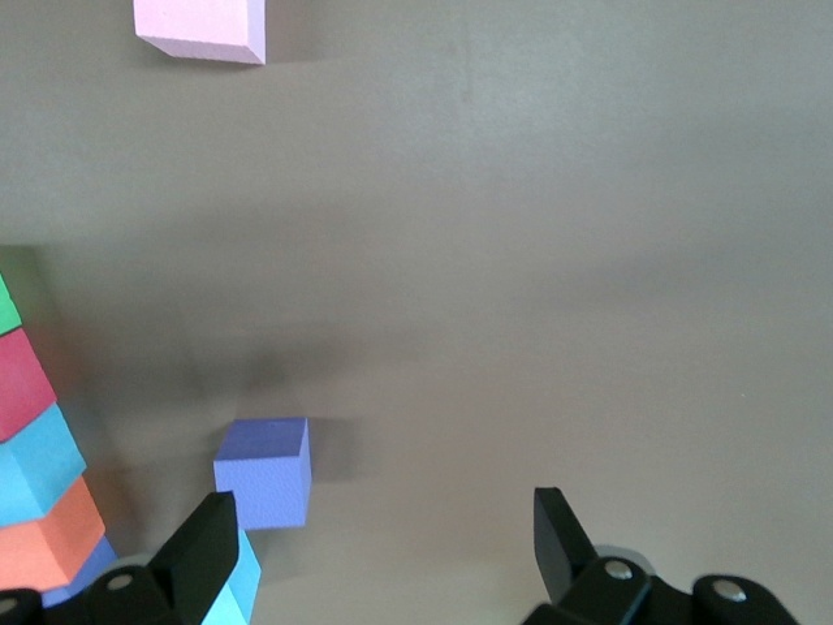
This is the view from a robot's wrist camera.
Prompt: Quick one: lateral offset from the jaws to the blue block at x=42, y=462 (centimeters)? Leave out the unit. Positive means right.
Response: -25.8

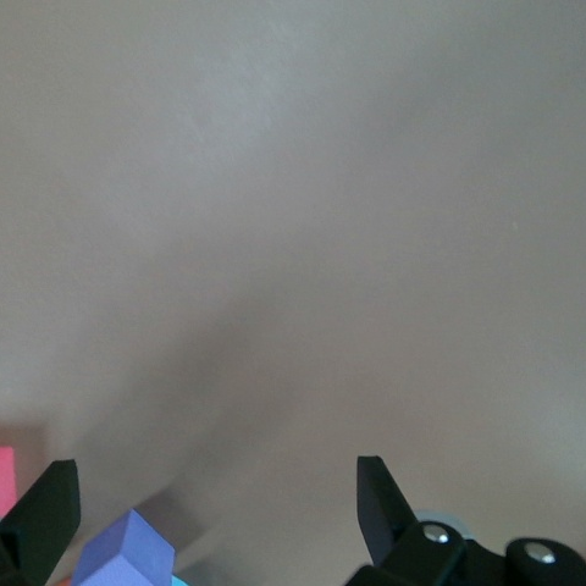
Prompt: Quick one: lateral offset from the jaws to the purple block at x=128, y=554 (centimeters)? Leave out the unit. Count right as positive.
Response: -8.6

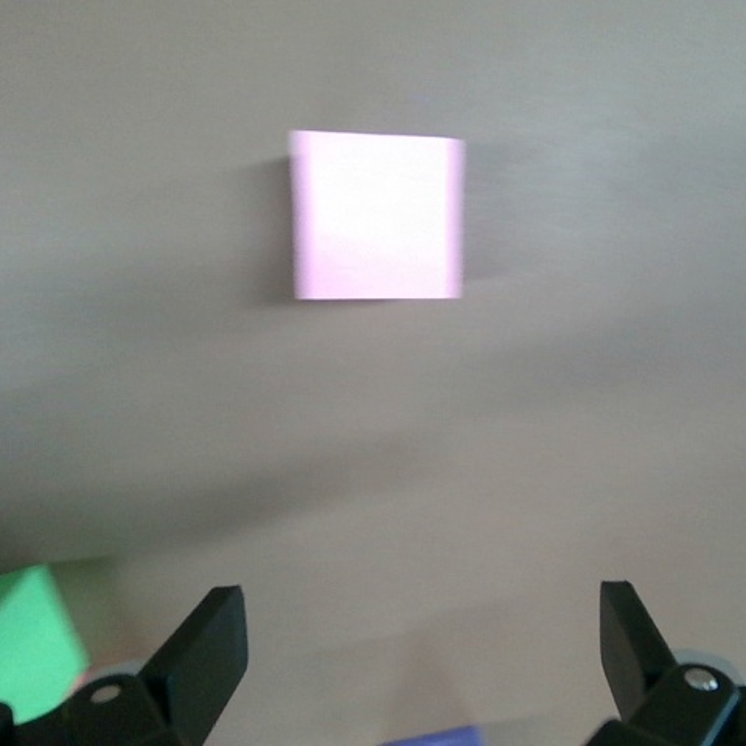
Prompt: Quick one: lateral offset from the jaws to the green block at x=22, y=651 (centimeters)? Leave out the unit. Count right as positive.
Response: -17.7

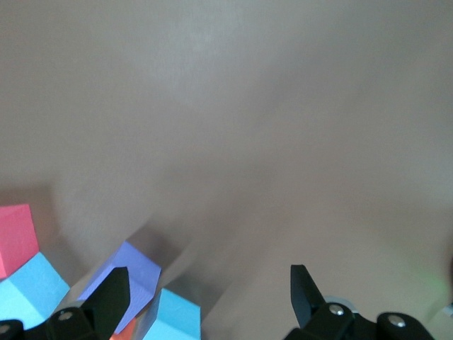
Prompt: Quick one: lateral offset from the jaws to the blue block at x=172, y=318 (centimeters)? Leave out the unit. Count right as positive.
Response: -5.4

